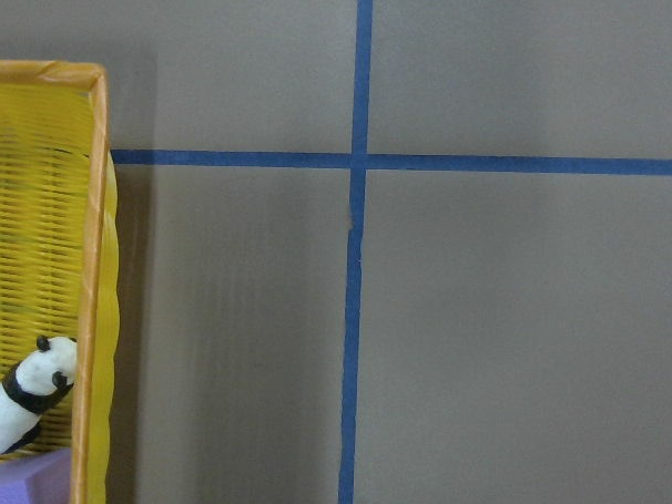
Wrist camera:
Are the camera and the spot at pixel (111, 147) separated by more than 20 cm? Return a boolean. true
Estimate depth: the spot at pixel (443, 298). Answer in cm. around 34 cm
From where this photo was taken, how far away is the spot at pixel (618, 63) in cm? around 33 cm
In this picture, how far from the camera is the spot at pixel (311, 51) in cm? around 35 cm
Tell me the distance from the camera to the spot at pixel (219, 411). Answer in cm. around 35 cm
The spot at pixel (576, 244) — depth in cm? around 33 cm
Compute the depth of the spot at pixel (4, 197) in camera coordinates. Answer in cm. around 35 cm
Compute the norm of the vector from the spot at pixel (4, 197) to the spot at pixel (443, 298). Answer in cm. around 31 cm
